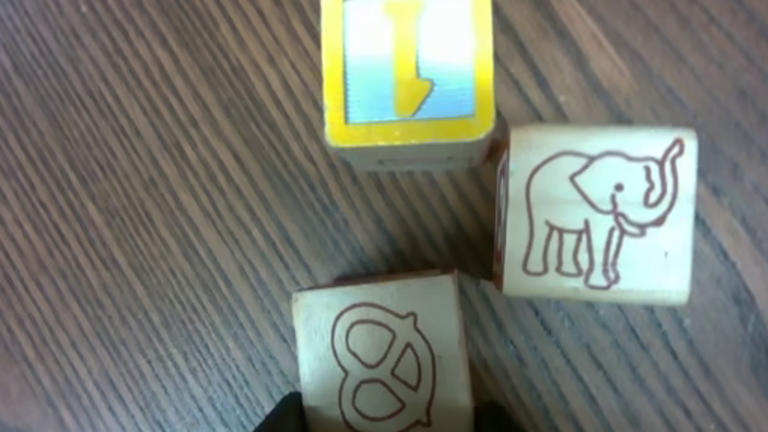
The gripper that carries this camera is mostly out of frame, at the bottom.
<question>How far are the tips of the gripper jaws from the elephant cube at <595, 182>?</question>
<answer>5.6 cm</answer>
